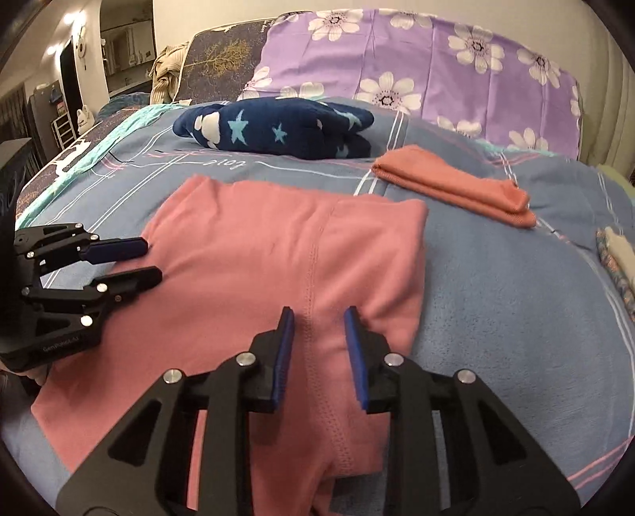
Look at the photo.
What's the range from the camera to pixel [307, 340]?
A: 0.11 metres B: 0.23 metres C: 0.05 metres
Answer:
A
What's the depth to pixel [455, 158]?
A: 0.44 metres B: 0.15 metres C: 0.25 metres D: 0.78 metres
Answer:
A
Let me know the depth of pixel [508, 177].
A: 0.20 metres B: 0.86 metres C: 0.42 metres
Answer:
C
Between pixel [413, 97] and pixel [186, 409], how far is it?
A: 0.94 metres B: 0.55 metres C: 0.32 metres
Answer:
A
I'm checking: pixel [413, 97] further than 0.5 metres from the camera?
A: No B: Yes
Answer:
B
